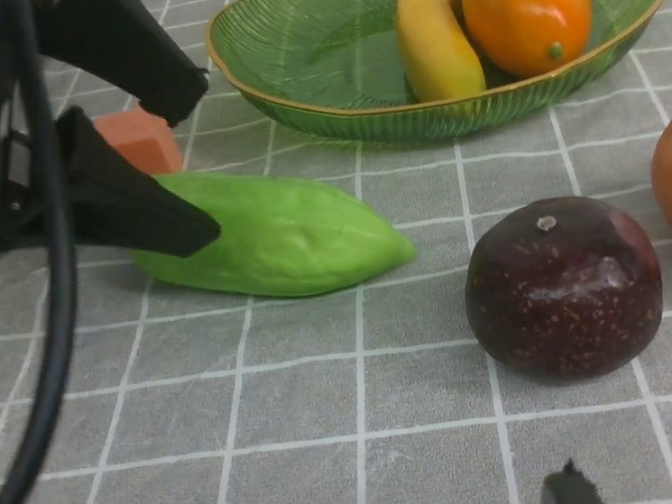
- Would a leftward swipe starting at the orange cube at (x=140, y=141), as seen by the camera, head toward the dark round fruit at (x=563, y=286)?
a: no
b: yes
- a
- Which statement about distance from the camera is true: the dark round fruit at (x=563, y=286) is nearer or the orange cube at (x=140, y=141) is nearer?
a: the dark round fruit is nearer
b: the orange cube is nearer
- a
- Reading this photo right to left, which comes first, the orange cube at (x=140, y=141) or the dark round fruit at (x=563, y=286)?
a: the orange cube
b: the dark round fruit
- b
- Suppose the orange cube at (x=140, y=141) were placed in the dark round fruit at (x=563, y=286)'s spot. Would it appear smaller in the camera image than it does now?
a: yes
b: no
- b
